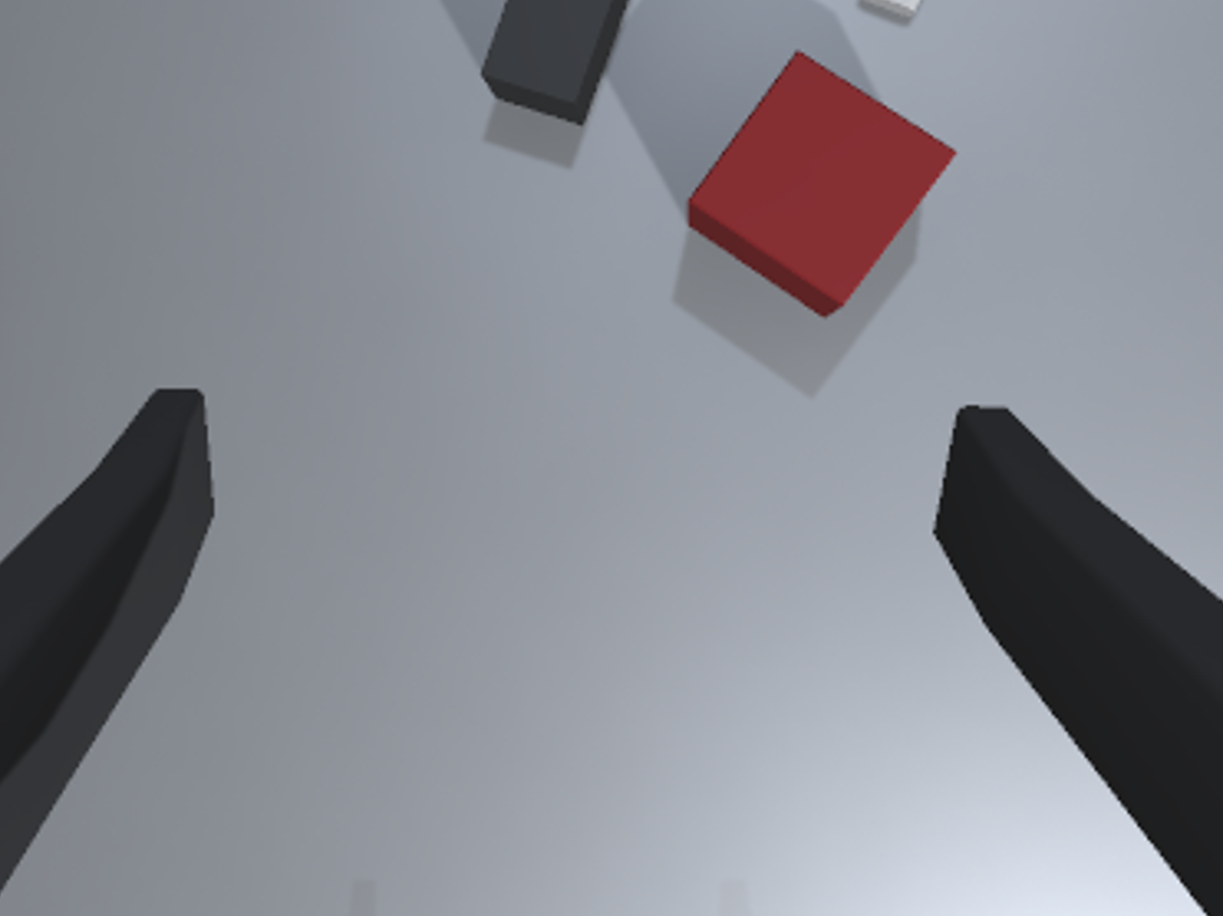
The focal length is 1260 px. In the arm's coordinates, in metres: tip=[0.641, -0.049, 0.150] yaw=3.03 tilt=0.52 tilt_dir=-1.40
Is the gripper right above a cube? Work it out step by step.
Cube: at (815, 186)
Where the gripper would land: (645, 429)
Error right in the picture ≈ 0.046 m
Error up in the picture ≈ 0.069 m
Picture right, in the arm's axes = (cos(yaw), sin(yaw)) = (cos(3.03), sin(3.03)) = (-0.994, 0.111)
Picture up, in the arm's axes = (-sin(yaw), cos(yaw)) = (-0.111, -0.994)
Move = error right × picture right + error up × picture up = 0.046 × (-0.994, 0.111) + 0.069 × (-0.111, -0.994) = (-0.053, -0.063) m
Target = tip + move = (0.641, -0.049) + (-0.053, -0.063) = (0.588, -0.112) m
Length of the move = √((-0.053)² + (-0.063)²) = 0.082 m
Lined up (within 0.02 m)? 0.082 ≥ 0.02, so no
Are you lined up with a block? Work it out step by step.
Block: at (562, 11)
Where the gripper would land: (645, 429)
Error right in the picture ≈ -0.026 m
Error up in the picture ≈ 0.126 m
Picture right, in the arm's axes = (cos(yaw), sin(yaw)) = (cos(3.03), sin(3.03)) = (-0.994, 0.111)
Picture up, in the arm's axes = (-sin(yaw), cos(yaw)) = (-0.111, -0.994)
Move = error right × picture right + error up × picture up = -0.026 × (-0.994, 0.111) + 0.126 × (-0.111, -0.994) = (0.012, -0.128) m
Target = tip + move = (0.641, -0.049) + (0.012, -0.128) = (0.653, -0.177) m
Length of the move = √(0.012² + (-0.128)²) = 0.129 m
Lined up (within 0.02 m)? 0.129 ≥ 0.02, so no
